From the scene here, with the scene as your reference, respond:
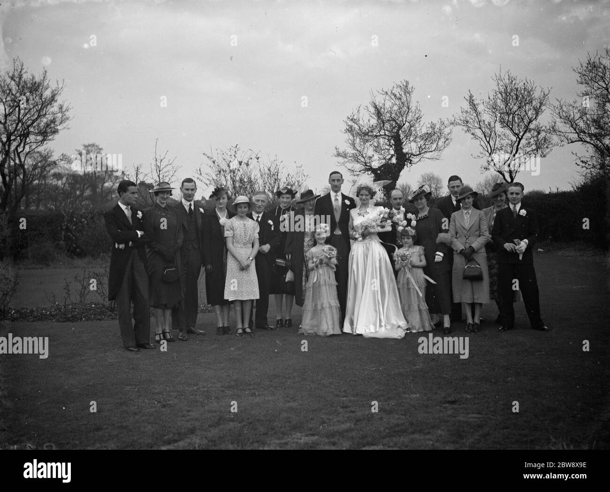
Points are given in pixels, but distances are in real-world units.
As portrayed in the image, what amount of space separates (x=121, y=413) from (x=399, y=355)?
368 centimetres

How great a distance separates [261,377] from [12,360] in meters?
3.80

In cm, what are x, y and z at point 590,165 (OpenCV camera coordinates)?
(1041, -293, 2016)

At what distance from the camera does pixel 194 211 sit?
9.27 meters

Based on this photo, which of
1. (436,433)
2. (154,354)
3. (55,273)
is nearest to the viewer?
(436,433)

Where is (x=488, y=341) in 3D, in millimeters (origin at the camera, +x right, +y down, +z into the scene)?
(2638, 1371, 7938)

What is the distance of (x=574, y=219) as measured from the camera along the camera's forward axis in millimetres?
21797

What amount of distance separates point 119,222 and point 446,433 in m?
5.51

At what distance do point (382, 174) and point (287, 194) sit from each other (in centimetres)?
1201

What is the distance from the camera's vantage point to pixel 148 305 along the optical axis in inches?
317

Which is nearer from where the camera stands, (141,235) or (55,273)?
(141,235)

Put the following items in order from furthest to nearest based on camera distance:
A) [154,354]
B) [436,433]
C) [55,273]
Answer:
1. [55,273]
2. [154,354]
3. [436,433]

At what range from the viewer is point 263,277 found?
31.2 ft

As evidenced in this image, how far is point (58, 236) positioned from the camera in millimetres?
25297

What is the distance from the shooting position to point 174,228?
863 centimetres

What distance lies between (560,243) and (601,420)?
1952cm

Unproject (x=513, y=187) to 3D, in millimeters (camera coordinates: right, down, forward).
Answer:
(3364, -952, 8938)

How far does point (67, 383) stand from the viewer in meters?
6.29

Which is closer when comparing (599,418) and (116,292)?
(599,418)

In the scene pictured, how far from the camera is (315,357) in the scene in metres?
7.23

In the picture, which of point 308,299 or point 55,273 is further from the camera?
point 55,273

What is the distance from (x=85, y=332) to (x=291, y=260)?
3.83 metres

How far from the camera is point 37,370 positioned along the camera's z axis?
7.00 metres
